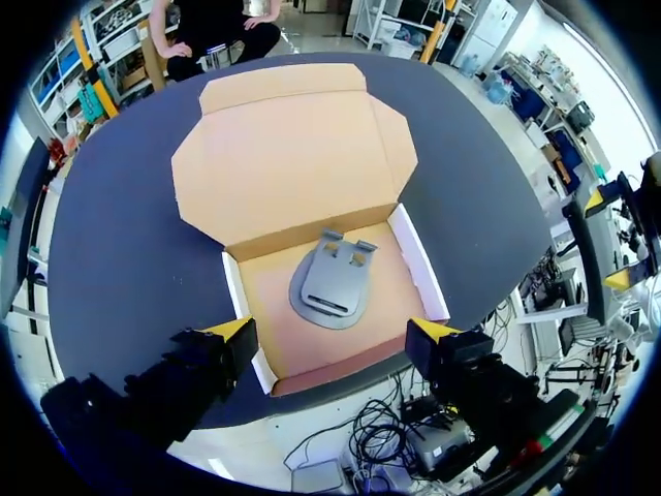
**What's the camera's distance to the box in mm? Digits only.**
230

**What width must the gripper clear to close on the phone stand in mm? Digits only.**
82

**I'd like to know the distance between the phone stand at (x=333, y=288) and the box at (x=417, y=272). Give it in mm. Digits only.**
98

